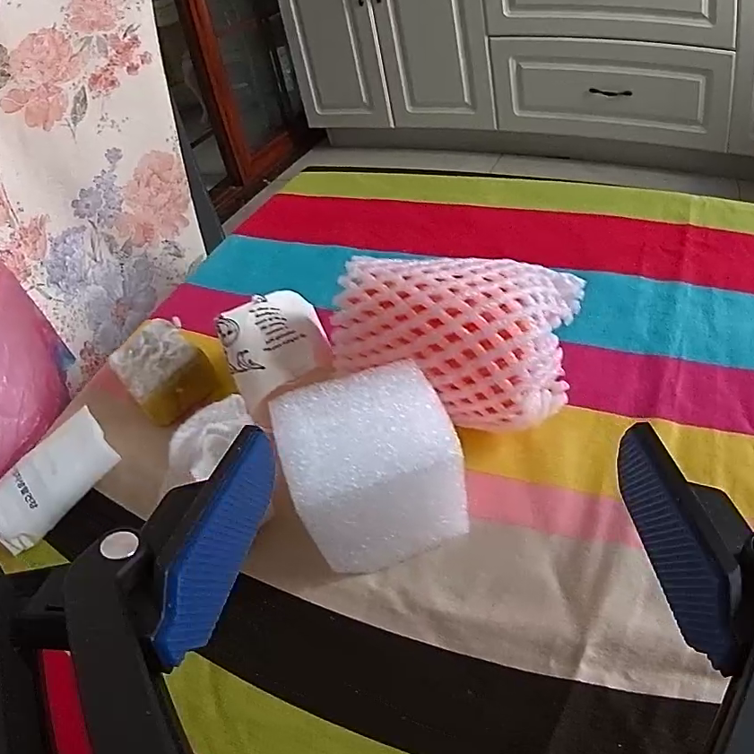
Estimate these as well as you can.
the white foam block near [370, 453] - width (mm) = 60
